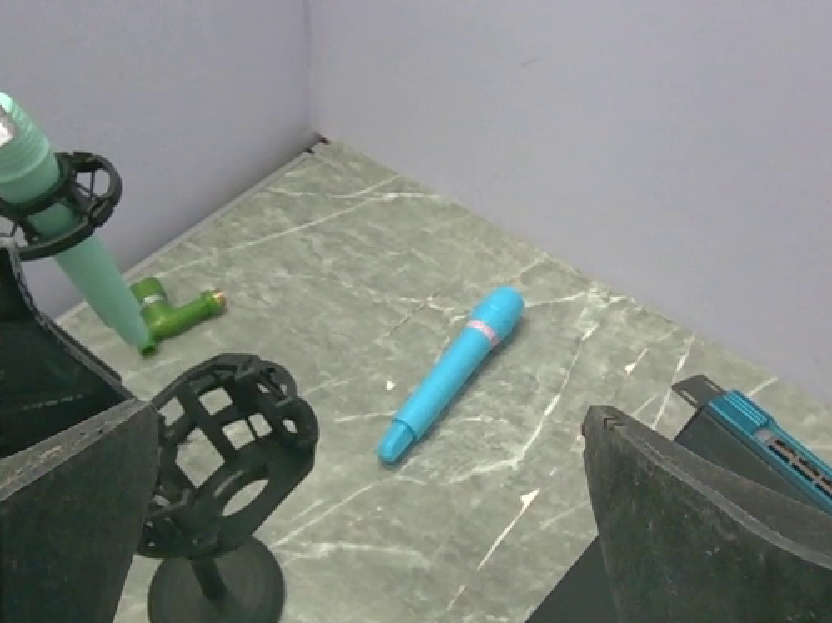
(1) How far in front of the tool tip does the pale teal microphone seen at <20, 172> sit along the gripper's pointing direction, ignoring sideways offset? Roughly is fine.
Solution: approximately 27 cm
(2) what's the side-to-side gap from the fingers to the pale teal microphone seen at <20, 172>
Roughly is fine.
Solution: left by 22 cm
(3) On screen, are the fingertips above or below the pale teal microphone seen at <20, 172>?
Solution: below
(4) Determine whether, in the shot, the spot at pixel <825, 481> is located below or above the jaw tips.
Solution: below
